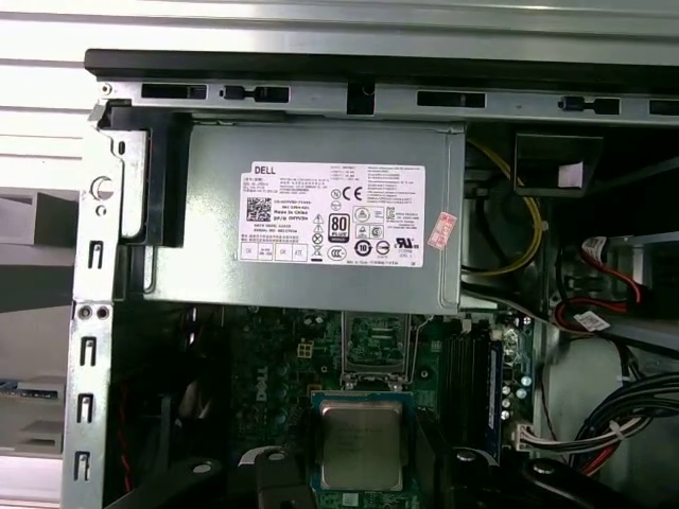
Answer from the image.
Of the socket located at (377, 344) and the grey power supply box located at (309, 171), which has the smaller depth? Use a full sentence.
Of the socket located at (377, 344) and the grey power supply box located at (309, 171), the shallower in depth is the grey power supply box.
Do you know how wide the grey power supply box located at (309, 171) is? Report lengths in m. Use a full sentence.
To grasp the grey power supply box located at (309, 171), the gripper must open about 0.078 meters.
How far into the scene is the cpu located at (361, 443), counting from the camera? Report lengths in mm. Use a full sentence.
Measured from the camera, the cpu located at (361, 443) is 152 millimeters away.
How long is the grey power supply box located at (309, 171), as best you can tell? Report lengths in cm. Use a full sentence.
In real life, the grey power supply box located at (309, 171) is about 11.5 centimeters long.
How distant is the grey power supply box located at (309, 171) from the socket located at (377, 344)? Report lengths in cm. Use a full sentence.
A straight line from the socket located at (377, 344) to the grey power supply box located at (309, 171) would be 17.6 centimeters long.
